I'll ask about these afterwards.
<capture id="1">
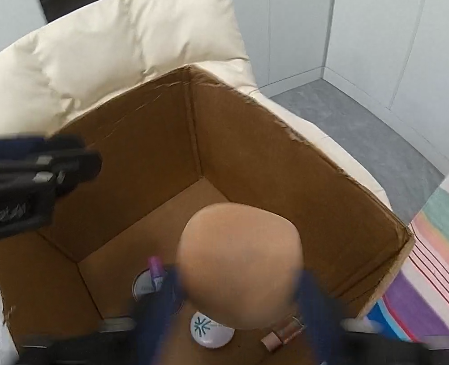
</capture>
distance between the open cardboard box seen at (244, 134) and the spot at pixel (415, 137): 108.9 centimeters.
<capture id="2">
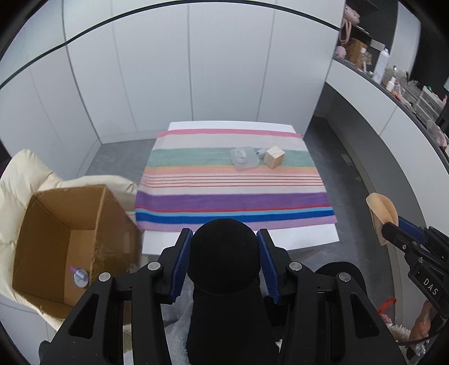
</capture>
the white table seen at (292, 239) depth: 41.8 centimeters.
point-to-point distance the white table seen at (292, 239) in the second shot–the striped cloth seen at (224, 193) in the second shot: 22.7 centimeters.
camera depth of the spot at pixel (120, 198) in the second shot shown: 42.9 centimeters.
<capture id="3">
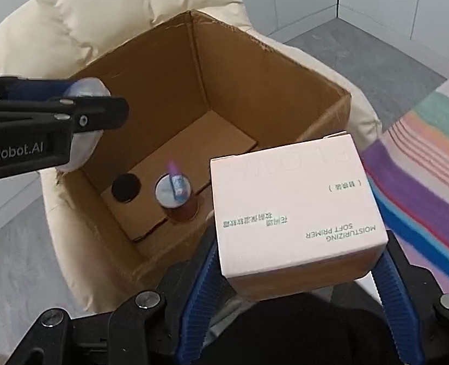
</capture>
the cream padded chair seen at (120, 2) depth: 54.9 centimeters.
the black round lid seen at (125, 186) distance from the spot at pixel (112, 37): 28.0 centimeters.
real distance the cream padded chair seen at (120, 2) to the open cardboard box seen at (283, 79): 38.2 centimeters.
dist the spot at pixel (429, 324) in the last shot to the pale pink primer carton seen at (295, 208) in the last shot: 5.2 centimeters.
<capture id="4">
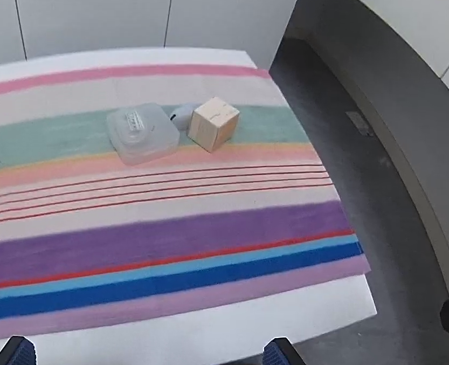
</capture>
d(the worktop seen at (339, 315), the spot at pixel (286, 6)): 107.2 centimeters.
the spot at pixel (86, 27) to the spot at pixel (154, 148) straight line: 76.9 centimeters.
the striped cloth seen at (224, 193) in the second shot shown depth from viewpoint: 48.8 centimeters.
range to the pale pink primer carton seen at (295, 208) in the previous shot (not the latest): 10.0 centimeters.
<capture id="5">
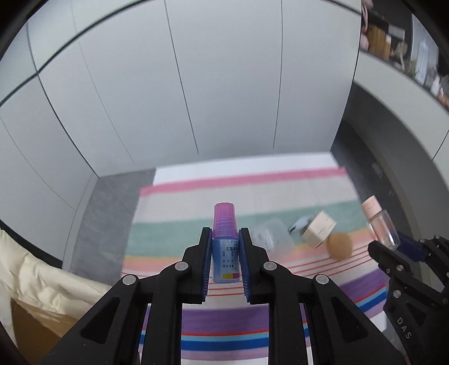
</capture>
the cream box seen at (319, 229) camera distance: 28.6 centimeters.
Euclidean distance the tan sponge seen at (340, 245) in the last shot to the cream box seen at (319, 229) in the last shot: 8.6 centimeters.
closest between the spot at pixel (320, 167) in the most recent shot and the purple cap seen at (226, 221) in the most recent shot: The purple cap seen at (226, 221) in the most recent shot.
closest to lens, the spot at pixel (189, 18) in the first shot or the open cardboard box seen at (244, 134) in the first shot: The open cardboard box seen at (244, 134) in the first shot.
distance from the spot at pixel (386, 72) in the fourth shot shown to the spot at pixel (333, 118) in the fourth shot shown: 38.9 centimeters.
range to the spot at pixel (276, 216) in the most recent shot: 36.8 centimeters.
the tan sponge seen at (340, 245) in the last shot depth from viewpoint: 29.5 centimeters.
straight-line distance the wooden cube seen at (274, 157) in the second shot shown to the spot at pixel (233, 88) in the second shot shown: 73.7 centimeters.
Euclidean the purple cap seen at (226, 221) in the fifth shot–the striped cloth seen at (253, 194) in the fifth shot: 29.4 centimeters.
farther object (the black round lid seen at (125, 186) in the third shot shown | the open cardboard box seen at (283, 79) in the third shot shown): The black round lid.
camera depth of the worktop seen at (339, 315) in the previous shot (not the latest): 37.5 centimeters.
